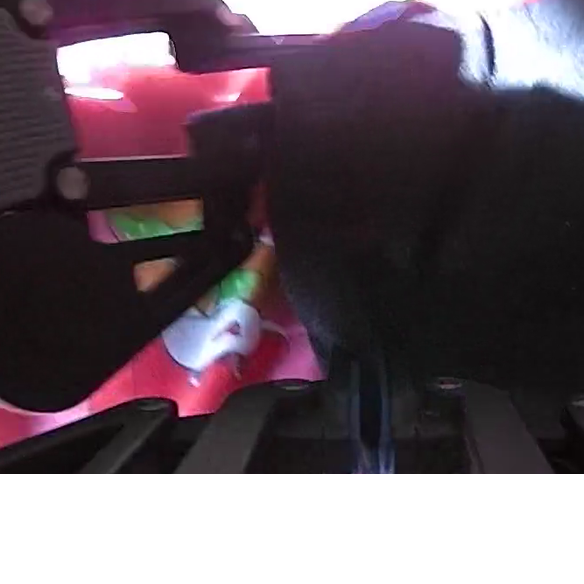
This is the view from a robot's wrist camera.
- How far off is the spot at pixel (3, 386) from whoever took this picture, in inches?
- Its depth is about 4.8 in.
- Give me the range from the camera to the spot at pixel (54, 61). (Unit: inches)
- About 5.6 in.
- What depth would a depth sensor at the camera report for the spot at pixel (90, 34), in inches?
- Somewhere near 5.9 in.
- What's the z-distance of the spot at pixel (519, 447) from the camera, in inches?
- Roughly 2.8 in from the viewpoint.
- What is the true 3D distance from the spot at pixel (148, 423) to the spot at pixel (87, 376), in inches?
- They're about 2.4 in apart.
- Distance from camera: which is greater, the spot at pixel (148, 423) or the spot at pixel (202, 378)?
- The spot at pixel (202, 378) is deeper.
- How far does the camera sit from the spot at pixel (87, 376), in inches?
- It's roughly 5.4 in from the lens.
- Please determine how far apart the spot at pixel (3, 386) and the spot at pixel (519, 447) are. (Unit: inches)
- Close to 4.0 in.
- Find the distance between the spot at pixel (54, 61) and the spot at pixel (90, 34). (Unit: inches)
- They're about 0.5 in apart.
